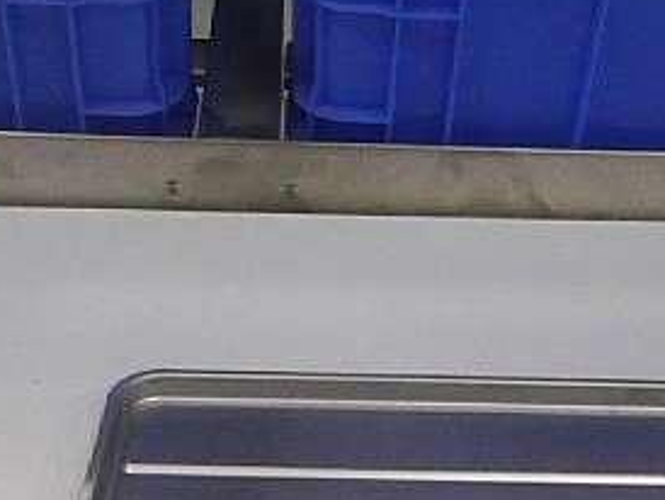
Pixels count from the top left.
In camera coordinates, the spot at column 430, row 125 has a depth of 58.0 cm.
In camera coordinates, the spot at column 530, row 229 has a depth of 58.4 cm.
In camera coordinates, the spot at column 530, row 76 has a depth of 56.4 cm.
